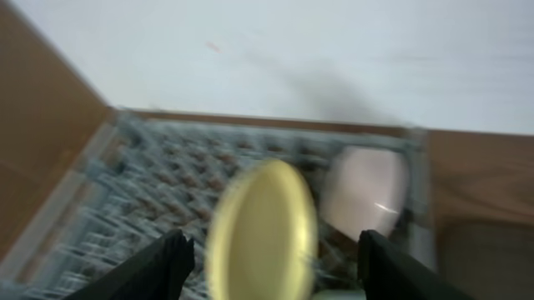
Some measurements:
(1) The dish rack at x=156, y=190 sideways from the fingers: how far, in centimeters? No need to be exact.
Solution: 19 centimeters to the left, more or less.
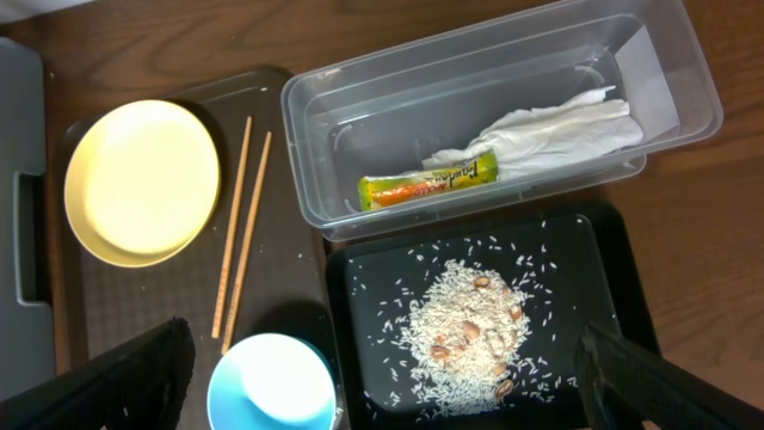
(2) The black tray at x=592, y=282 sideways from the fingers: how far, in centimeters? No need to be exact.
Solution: 20 centimeters to the right, more or less.
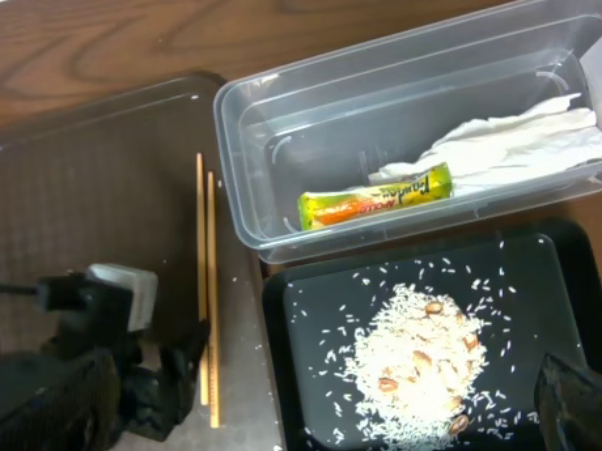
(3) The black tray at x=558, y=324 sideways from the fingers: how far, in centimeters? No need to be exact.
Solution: 20 centimeters to the right, more or less.
